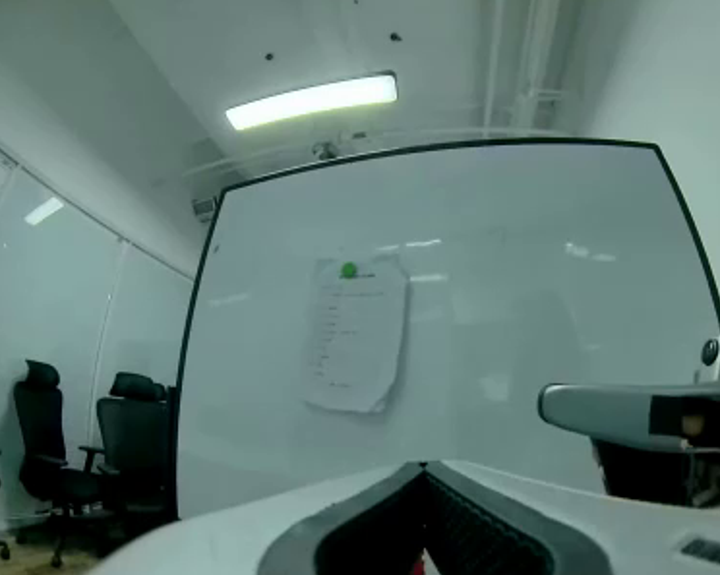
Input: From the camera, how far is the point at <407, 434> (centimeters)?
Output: 44.3 cm
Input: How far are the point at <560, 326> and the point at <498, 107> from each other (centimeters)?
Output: 253.2 cm
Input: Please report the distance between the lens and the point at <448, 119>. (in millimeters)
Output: 2449 mm
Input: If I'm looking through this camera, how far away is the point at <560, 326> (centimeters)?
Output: 42.3 cm
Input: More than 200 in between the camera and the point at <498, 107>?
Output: no
